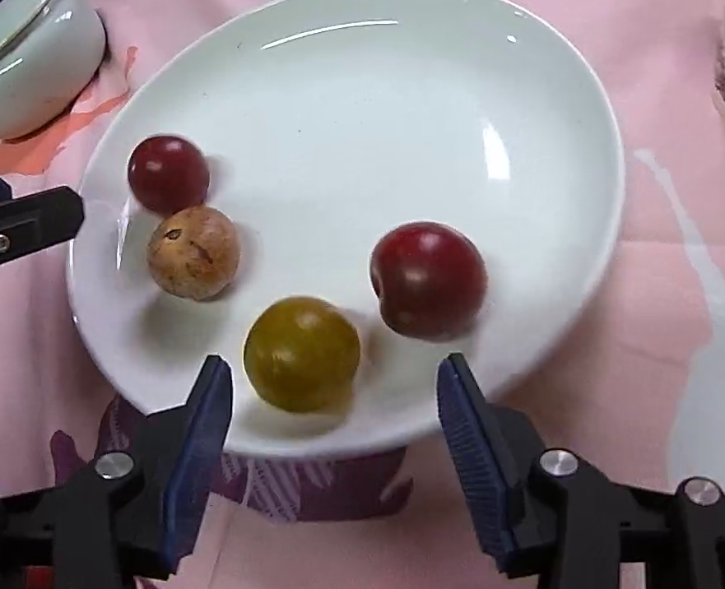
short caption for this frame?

Gripper over a plate of small round fruits

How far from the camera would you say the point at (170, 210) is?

approx. 22.8 cm

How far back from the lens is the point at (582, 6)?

approx. 23.8 cm

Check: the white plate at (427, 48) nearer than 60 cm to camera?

yep

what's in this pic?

Black gripper fingers reach toward a white plate holding two dark red fruits, a yellow-green one and a brownish round one, on a pink patterned cloth.

